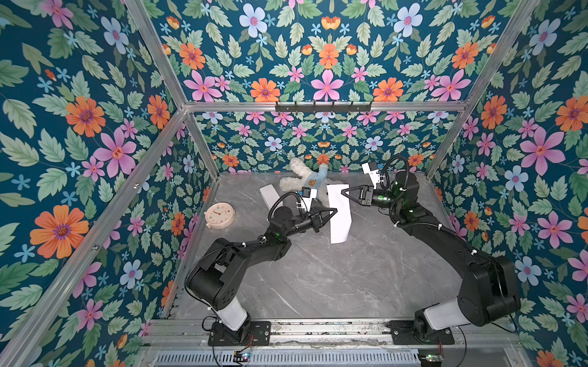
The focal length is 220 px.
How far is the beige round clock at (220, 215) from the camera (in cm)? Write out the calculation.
True span ≈ 14.3 cm
Edge pixels: (204, 215), (235, 215)
Span in the image = 235 - 204 = 31 px
Depth = focal length · true span / span in the image = 220 · 14.3 / 31 = 101.5 cm
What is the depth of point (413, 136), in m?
1.086
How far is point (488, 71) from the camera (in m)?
0.827
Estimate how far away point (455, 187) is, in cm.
106.2
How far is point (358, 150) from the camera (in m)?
1.158
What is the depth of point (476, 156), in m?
0.928
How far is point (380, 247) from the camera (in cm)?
96.0
